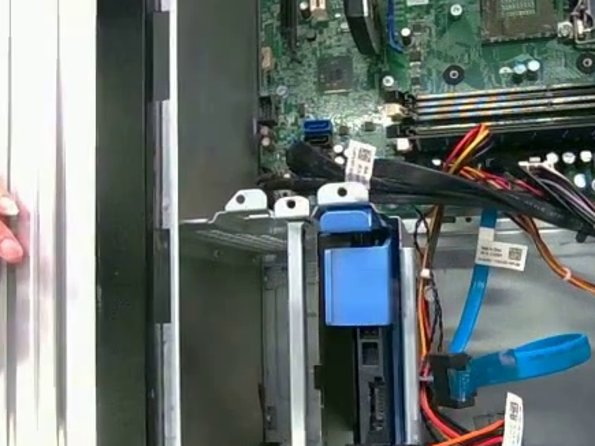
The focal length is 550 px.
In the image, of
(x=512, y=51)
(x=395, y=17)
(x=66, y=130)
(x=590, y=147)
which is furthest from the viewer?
(x=66, y=130)

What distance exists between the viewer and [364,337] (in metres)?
0.181

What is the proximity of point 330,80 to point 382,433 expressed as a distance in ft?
0.745

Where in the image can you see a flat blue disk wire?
(514, 359)

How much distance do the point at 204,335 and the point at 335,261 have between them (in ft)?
0.317

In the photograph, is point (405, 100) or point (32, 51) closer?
point (405, 100)

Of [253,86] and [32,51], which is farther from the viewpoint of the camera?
[32,51]

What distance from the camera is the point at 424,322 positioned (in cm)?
25.4

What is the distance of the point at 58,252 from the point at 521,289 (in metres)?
0.314

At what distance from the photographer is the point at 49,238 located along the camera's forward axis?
401 mm

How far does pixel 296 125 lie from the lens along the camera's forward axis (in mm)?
342

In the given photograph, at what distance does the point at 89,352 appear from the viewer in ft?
1.253

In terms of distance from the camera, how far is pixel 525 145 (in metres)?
0.295

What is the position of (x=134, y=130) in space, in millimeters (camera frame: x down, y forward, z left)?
(-30, 189, 54)

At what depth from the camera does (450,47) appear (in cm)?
32.3

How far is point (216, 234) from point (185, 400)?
70 mm

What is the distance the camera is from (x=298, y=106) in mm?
340

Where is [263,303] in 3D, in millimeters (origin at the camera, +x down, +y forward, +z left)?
(51, 346, 21)
